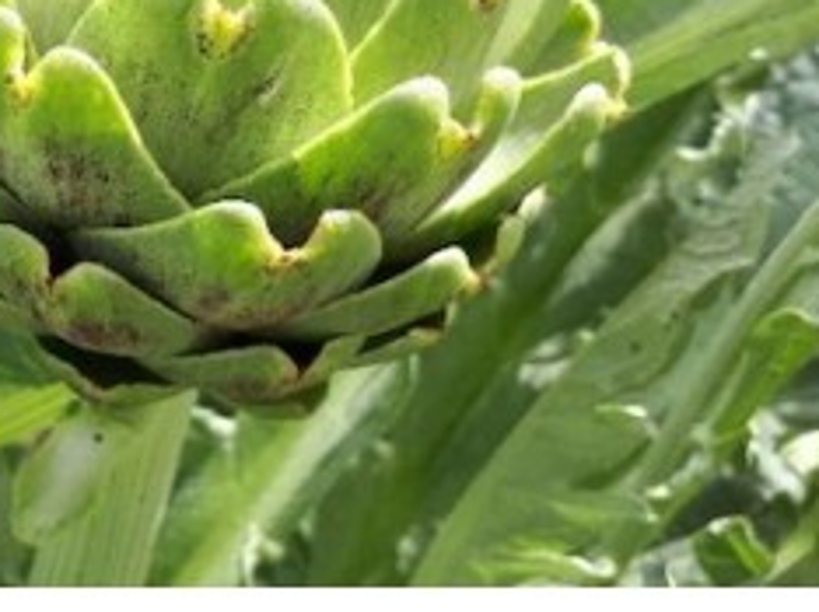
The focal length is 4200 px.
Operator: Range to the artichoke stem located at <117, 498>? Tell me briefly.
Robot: Maybe 0.612 m.
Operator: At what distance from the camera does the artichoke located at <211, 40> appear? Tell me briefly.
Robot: 0.513 m, roughly.
